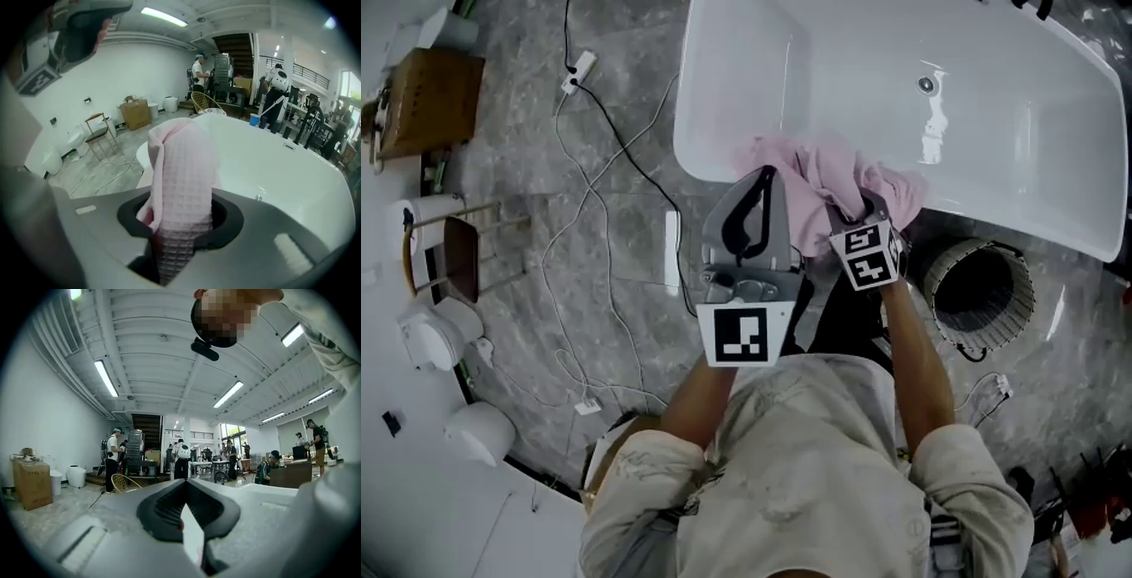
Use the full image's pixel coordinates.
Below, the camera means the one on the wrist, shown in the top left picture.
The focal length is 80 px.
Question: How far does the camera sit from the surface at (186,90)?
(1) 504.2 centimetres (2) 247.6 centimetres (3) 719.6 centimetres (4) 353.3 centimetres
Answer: 4

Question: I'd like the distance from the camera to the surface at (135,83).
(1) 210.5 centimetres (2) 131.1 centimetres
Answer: 1

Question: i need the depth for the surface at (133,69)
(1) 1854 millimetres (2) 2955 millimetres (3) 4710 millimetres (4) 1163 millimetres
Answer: 1

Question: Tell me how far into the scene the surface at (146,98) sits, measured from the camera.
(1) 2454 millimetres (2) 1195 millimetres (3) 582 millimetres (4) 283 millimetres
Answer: 1

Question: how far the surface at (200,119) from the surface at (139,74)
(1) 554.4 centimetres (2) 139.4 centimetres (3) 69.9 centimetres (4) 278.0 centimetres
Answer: 4

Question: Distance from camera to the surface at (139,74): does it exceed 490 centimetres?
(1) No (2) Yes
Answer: 1

